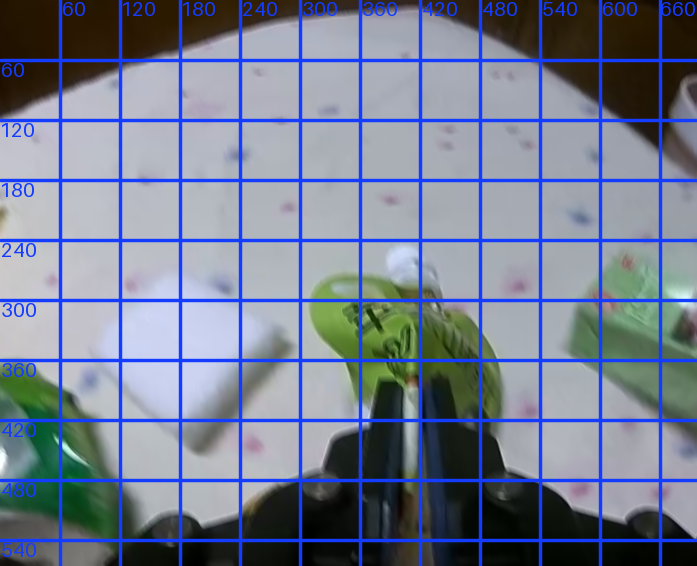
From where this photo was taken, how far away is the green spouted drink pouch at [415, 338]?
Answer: Approx. 12.6 cm
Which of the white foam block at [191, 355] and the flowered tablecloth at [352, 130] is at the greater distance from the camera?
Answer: The flowered tablecloth
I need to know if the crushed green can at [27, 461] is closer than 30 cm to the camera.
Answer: Yes
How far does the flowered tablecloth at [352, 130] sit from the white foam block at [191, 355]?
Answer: Approx. 18.7 cm
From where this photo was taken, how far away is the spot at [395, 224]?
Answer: Approx. 25.1 cm
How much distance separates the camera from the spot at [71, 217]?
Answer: Approx. 25.0 cm
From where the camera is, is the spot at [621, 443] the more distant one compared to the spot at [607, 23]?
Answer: No
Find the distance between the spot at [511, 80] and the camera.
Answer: Approx. 35.3 cm
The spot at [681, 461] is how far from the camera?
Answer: Approx. 16.5 cm
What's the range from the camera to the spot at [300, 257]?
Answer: Approx. 23.5 cm
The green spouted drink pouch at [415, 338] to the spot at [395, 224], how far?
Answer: Approx. 13.3 cm
